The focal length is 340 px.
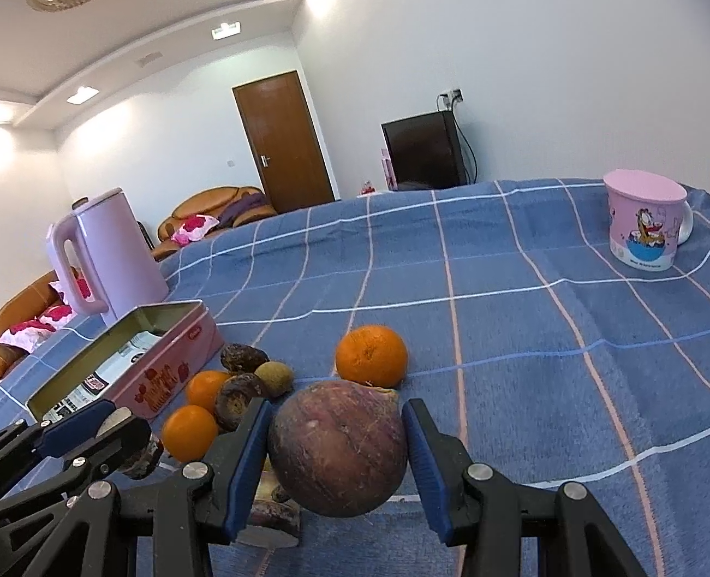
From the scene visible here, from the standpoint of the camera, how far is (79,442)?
0.418ft

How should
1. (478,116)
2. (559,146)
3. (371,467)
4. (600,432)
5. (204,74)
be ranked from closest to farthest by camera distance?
(371,467) → (600,432) → (559,146) → (478,116) → (204,74)

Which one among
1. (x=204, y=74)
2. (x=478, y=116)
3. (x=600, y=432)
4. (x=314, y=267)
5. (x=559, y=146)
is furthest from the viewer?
(x=204, y=74)

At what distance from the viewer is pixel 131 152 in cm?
340.1

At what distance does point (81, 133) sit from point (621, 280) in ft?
17.22

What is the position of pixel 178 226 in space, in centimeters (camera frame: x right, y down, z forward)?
(-203.2, -76.5, 348.3)

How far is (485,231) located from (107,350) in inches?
18.71

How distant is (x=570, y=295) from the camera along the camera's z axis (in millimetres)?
239

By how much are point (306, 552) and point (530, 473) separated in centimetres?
11.1

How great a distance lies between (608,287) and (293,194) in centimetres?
441.8

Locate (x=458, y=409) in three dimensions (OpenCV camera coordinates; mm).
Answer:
(60, 67, 175)

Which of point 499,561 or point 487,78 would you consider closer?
point 499,561

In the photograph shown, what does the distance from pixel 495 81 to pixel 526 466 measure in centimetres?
154.2

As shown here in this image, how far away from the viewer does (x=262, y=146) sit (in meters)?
4.00

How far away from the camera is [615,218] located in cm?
27.1

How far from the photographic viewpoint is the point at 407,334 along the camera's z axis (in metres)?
0.26

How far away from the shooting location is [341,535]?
122mm

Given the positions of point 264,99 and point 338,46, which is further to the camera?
point 264,99

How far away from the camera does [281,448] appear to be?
3.61 inches

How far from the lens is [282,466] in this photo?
90 millimetres

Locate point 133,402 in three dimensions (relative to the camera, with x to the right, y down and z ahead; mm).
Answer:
(-175, 87, 212)

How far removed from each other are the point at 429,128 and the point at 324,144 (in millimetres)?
2969
